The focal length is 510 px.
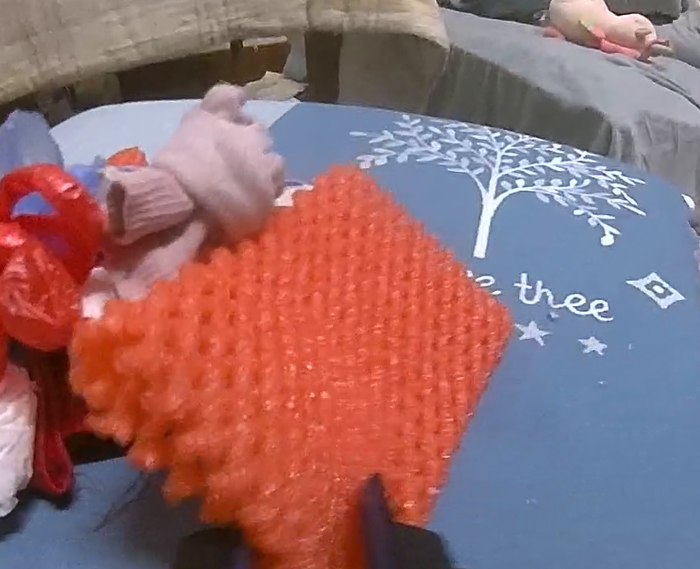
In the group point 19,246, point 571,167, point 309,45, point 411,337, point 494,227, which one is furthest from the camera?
point 309,45

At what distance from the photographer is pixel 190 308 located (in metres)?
0.11

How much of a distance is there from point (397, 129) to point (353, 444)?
0.30m

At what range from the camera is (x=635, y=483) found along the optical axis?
0.14 m

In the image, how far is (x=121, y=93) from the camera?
2.24 metres

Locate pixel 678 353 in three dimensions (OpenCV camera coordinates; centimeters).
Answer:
(14.9, 2.5, 19.3)

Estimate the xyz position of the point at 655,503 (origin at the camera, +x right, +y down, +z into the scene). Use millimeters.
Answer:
(106, 69, 138)

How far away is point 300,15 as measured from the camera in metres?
0.62

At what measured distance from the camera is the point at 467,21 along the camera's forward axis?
4.119ft

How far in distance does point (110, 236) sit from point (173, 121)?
340 millimetres

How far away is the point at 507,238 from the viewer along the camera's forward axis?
260 millimetres

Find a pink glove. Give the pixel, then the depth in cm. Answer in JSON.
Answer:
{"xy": [211, 185], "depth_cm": 13.2}

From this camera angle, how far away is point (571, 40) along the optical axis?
3.478 feet

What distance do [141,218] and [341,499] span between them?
3.41 inches

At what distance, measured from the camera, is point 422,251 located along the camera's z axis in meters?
0.18

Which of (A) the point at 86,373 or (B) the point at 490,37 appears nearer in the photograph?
(A) the point at 86,373

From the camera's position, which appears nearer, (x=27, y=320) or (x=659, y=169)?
(x=27, y=320)

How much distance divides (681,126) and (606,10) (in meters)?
0.48
